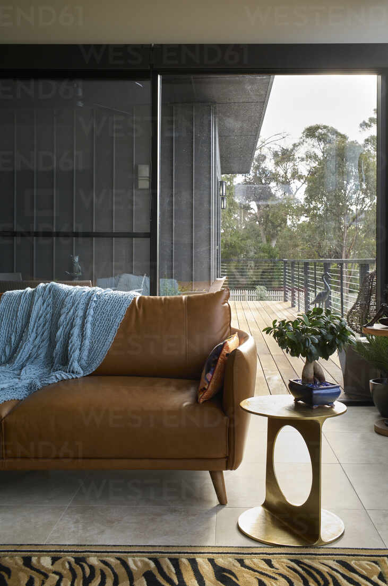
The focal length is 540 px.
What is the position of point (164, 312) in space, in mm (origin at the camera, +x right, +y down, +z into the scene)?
(-159, 106, 2949)

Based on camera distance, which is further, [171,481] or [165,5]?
[165,5]

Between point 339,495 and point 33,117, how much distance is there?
3209 millimetres

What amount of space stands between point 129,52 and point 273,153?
126 centimetres

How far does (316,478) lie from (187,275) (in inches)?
86.3

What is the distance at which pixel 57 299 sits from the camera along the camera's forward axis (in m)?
3.05

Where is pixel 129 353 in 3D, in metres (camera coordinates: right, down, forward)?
(-0.34, 0.32, 2.86)

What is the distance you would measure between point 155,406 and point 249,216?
2.08 meters

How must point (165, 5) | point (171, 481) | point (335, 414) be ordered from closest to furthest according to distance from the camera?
1. point (335, 414)
2. point (171, 481)
3. point (165, 5)

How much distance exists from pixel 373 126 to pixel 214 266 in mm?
1562

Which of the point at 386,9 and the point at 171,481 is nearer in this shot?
the point at 171,481

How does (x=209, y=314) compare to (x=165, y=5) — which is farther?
(x=165, y=5)

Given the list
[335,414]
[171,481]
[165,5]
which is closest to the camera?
[335,414]

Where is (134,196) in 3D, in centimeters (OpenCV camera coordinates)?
(-44, -70, 393)

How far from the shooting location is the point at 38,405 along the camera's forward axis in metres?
2.35

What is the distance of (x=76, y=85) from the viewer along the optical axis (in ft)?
12.9

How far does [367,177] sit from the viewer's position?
4.00 metres

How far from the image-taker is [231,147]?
399cm

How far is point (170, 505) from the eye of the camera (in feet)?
7.63

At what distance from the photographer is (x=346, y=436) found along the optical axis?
3.27 metres

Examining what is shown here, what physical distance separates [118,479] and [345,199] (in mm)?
2586

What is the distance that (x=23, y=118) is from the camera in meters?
3.92

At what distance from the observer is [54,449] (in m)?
2.30
